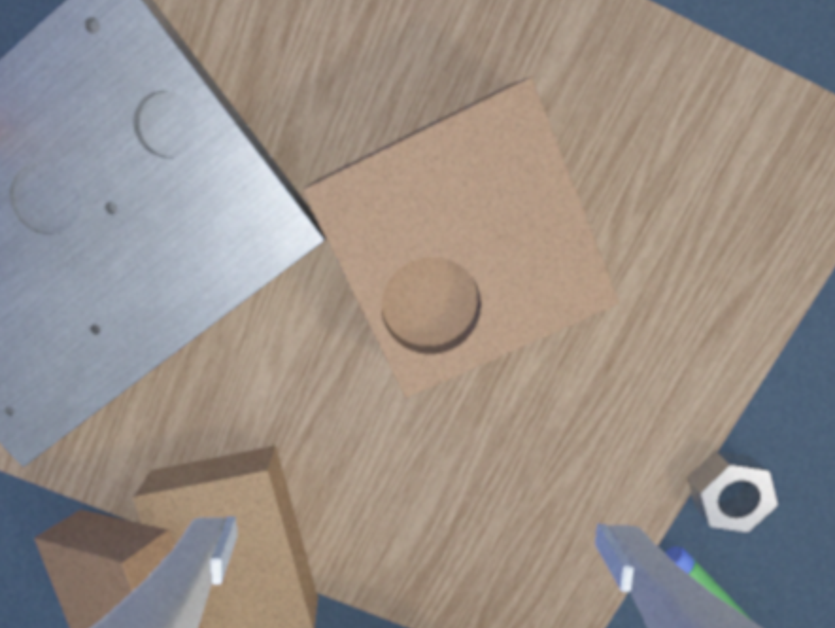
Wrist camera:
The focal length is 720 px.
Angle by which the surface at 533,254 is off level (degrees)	0
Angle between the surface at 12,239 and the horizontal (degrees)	0
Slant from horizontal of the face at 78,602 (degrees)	34
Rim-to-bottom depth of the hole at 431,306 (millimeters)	15
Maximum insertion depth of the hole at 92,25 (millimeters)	8
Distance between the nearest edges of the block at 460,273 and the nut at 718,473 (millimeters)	130
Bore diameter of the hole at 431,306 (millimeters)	48
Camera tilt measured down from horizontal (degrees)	76
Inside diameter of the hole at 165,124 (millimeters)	31
